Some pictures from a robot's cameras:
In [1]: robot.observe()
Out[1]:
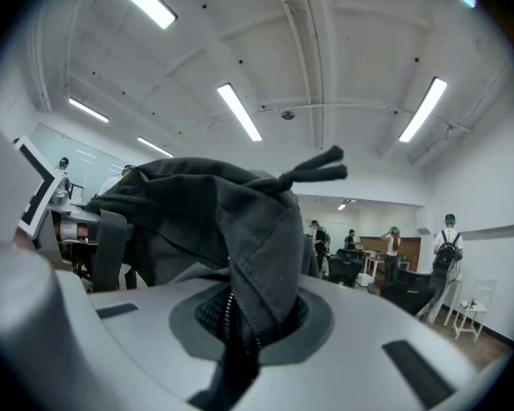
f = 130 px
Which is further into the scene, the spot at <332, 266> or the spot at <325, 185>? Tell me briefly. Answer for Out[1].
I'd go with the spot at <325, 185>.

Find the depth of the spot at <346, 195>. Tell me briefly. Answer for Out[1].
The depth is 2.72 m.

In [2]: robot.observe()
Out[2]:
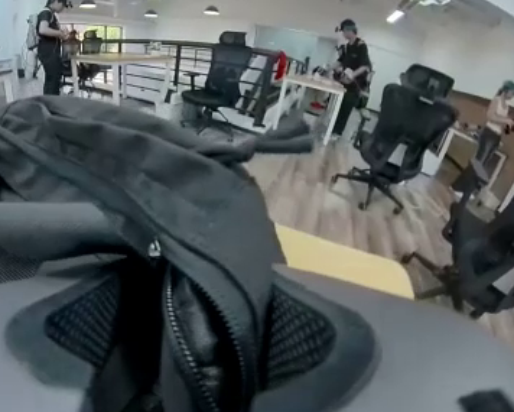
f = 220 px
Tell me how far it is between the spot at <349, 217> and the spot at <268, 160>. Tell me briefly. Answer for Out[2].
Around 0.91 m, point to point.

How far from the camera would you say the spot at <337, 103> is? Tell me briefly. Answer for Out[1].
Depth: 1.41 m.

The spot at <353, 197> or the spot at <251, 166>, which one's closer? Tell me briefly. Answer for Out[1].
That's the spot at <353, 197>.

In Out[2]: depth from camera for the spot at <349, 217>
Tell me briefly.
It's roughly 1.78 m from the lens.

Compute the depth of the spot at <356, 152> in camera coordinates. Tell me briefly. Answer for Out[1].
Estimated at 2.77 m.

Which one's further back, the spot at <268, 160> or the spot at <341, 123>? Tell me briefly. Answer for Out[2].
The spot at <341, 123> is the more distant one.

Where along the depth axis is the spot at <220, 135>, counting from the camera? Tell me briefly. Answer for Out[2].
Maybe 2.43 m.

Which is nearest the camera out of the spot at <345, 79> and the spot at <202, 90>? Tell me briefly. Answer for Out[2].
The spot at <202, 90> is in front.

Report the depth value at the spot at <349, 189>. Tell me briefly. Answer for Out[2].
Depth: 2.13 m.

